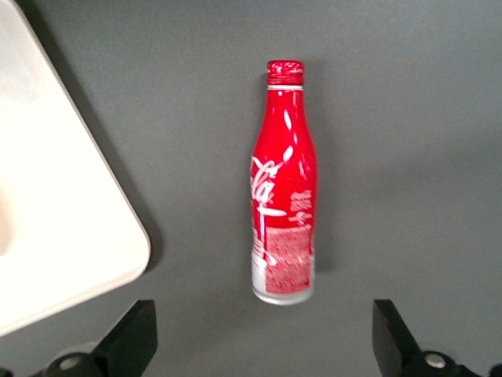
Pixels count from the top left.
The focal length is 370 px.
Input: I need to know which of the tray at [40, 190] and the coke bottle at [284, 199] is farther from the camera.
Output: My answer is the tray.
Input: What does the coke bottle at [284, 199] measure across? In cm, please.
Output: Around 5.1 cm across.
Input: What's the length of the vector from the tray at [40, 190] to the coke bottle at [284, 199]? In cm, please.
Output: roughly 21.8 cm
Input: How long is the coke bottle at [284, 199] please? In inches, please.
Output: Best guess, 7.3 in.
